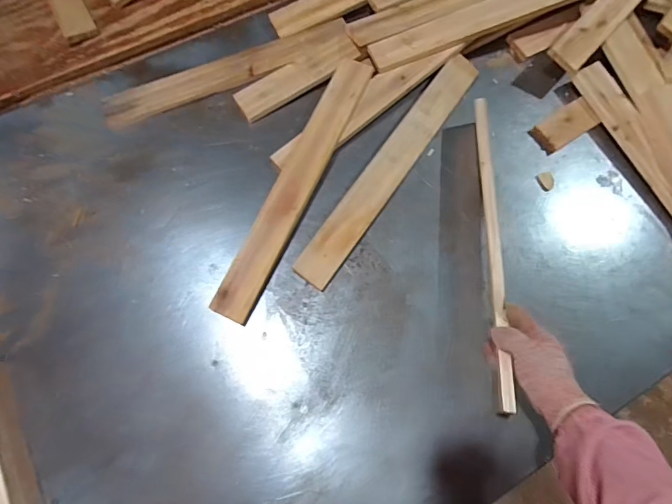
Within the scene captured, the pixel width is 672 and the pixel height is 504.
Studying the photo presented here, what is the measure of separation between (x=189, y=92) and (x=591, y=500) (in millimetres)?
764

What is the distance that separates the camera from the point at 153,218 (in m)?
0.644

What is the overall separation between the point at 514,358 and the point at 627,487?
16.3cm

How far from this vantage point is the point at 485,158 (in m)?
0.633

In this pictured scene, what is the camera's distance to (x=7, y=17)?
67.0cm

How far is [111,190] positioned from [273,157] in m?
0.269

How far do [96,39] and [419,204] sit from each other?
0.619m

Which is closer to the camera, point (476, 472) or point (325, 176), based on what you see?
point (476, 472)

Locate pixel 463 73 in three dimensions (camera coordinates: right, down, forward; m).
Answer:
(0.228, -0.320, 0.712)

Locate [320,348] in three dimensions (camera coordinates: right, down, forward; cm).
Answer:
(-2.3, 14.4, 59.5)

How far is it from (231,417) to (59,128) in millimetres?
545

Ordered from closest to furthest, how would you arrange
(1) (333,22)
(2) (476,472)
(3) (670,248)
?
(2) (476,472)
(3) (670,248)
(1) (333,22)

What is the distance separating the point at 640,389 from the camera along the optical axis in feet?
1.861

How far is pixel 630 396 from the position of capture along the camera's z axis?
56.7cm

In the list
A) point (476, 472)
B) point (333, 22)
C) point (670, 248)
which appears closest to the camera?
point (476, 472)

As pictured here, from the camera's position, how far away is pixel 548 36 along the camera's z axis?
0.745m

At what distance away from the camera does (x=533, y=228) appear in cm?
66.3

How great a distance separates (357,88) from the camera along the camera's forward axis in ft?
2.204

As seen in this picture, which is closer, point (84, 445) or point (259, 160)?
point (84, 445)

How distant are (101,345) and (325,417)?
348 mm

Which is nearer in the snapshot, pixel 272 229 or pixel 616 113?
pixel 272 229

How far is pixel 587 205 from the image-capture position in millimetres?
673

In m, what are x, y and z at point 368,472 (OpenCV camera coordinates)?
(0.044, 0.302, 0.546)
